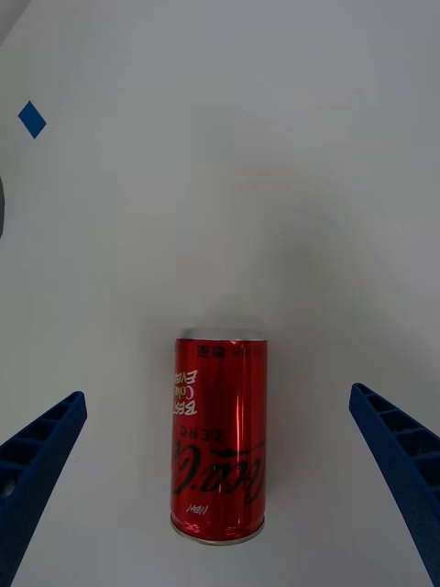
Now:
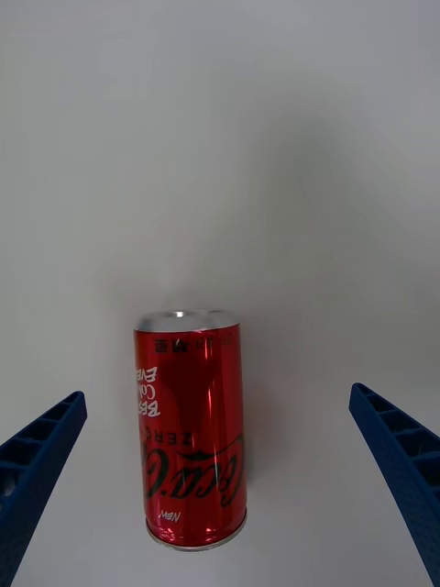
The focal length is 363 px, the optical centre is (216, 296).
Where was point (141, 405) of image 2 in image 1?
[178, 406]
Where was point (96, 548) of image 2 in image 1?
[109, 562]
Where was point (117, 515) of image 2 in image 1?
[135, 526]
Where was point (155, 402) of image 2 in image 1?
[193, 401]
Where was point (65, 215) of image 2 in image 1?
[115, 243]
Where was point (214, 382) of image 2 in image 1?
[244, 388]
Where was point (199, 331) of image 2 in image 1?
[234, 342]
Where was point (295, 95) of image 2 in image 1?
[321, 157]
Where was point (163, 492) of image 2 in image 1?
[193, 487]
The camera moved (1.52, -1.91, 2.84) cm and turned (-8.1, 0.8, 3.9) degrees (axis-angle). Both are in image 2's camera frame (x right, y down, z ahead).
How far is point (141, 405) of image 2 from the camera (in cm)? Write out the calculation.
Match in image 1: (178, 406)
Lens distortion: small
Without the rotation = (178, 406) rotated by (8.1, -0.8, -3.9) degrees = (180, 354)
Shift in y = 354 - 405 = -51 px
Pixels from centre = 354 - 296 = 58 px
Depth = (focal length × move down - pixels from centre × move ahead) / shift = (363 × (-1.91) - 58 × 2.84) / (-51) = (-693.33 - 164.72) / (-51) = -858.05 / (-51) = 16.8 cm
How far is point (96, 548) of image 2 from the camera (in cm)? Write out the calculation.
Match in image 1: (109, 562)
Lens distortion: too large to triangulate
Depth ≈ 24.5 cm
